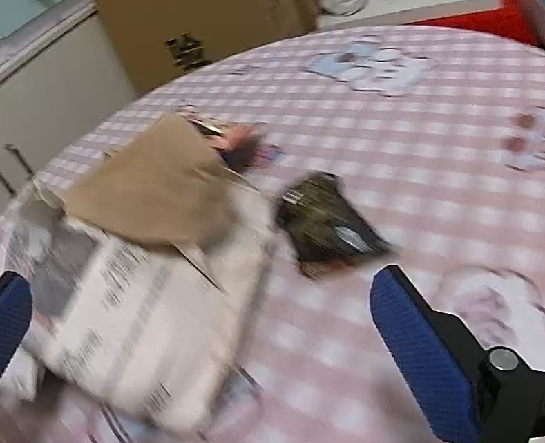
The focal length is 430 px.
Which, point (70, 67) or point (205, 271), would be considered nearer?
point (205, 271)

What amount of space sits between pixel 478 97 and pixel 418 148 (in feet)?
0.232

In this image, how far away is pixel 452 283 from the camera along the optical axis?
0.192 metres

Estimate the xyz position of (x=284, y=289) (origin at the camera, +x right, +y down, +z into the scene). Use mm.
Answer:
(7, 36, 224)

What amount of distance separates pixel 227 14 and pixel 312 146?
804 mm

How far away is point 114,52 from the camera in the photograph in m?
1.107

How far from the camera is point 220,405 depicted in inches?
7.28

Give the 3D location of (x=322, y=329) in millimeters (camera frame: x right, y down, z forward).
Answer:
(25, 52, 199)

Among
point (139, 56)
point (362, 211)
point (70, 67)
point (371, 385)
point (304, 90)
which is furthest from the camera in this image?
point (139, 56)

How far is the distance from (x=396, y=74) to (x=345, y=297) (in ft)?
0.717

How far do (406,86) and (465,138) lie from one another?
0.088 metres

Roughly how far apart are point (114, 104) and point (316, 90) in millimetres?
922

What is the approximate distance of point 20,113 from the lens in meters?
0.828

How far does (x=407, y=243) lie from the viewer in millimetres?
218

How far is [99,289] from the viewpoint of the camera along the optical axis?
188 millimetres

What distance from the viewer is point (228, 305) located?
0.206 metres

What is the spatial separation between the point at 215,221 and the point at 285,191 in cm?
6.0

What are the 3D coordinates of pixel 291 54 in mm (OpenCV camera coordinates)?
(25, -179, 437)

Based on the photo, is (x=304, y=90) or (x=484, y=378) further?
(x=304, y=90)

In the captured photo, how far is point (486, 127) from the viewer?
0.842ft

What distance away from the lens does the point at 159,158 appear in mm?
203

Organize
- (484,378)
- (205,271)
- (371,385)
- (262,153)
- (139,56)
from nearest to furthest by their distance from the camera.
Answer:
1. (484,378)
2. (371,385)
3. (205,271)
4. (262,153)
5. (139,56)

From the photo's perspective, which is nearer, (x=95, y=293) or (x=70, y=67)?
(x=95, y=293)
